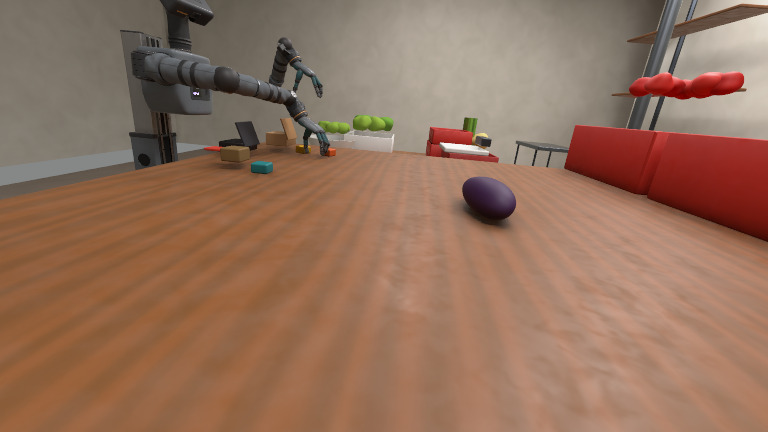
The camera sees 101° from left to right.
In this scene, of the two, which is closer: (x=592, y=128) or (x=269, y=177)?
(x=269, y=177)

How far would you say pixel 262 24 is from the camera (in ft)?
19.488

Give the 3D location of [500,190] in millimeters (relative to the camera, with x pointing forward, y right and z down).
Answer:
(670, 243, -53)

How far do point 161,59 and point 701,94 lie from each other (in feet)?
6.143

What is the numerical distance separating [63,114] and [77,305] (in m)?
5.982

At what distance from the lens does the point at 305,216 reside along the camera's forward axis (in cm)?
62.4

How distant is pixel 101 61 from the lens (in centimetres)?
487.9

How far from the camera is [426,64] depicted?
5974 millimetres

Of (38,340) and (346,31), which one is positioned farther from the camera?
(346,31)

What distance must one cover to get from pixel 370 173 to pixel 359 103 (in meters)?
5.578

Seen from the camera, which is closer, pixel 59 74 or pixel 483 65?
pixel 59 74

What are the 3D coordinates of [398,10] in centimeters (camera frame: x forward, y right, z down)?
(573.2, 25.9, -366.9)

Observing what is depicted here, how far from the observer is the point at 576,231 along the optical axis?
68.2 centimetres

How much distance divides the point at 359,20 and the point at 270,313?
21.638 feet

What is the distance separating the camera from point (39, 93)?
4099mm

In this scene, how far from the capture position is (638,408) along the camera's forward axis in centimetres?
25.8

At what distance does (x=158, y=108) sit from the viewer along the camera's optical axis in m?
1.186

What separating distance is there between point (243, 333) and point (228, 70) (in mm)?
973

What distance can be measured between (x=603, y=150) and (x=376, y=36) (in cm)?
554.9

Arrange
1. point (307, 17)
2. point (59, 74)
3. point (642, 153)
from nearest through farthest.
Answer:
point (642, 153) → point (59, 74) → point (307, 17)

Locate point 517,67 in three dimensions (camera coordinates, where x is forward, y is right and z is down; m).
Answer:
(5.894, 2.451, -2.726)

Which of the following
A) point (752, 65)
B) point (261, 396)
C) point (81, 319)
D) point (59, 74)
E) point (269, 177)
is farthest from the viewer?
point (59, 74)

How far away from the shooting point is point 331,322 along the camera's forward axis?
12.89 inches
